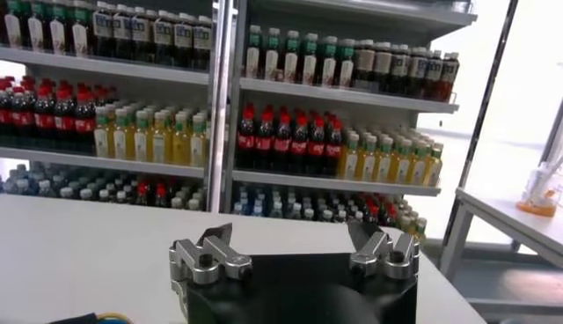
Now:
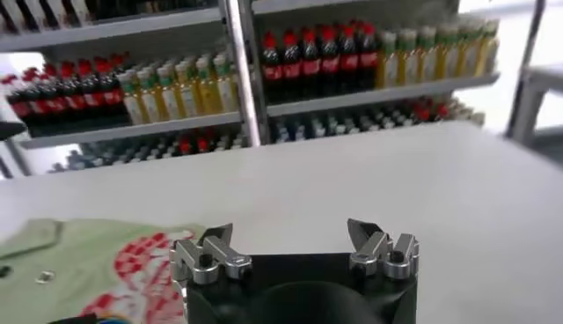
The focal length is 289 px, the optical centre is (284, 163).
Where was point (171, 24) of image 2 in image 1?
[163, 77]
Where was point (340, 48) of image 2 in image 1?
[310, 135]
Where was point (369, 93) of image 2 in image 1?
[329, 180]
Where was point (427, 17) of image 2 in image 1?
[388, 126]
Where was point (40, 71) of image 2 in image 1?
[16, 83]
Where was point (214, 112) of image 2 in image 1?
[180, 163]
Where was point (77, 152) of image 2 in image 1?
[26, 168]
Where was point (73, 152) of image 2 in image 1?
[21, 167]
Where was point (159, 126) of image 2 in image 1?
[122, 163]
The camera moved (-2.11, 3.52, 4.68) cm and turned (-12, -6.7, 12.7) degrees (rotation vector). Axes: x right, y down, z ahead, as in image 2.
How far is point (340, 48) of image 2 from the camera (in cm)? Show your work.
In image 1: (310, 135)
Lens distortion: small
With the camera's turn undone = (310, 135) rotated by (12, 6.7, -12.7) degrees = (332, 62)
Parallax in y = 62 − 48 = 14 px
Pixels from centre = 62 − 163 = -101 px
Depth = (focal length × move down − pixels from centre × move ahead) ÷ parallax = (289 × 3.52 − (-101) × 4.68) ÷ 14 = (1017.28 − (-472.68)) ÷ 14 = 1489.96 ÷ 14 = 106.4 cm
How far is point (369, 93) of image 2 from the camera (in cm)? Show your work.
In image 1: (329, 180)
Lens distortion: small
With the camera's turn undone = (329, 180) rotated by (12, 6.7, -12.7) degrees = (361, 105)
Parallax in y = 105 − 93 = 12 px
Pixels from centre = 105 − 163 = -58 px
Depth = (focal length × move down − pixels from centre × move ahead) ÷ parallax = (289 × 3.52 − (-58) × 4.68) ÷ 12 = (1017.28 − (-271.44)) ÷ 12 = 1288.72 ÷ 12 = 107.4 cm
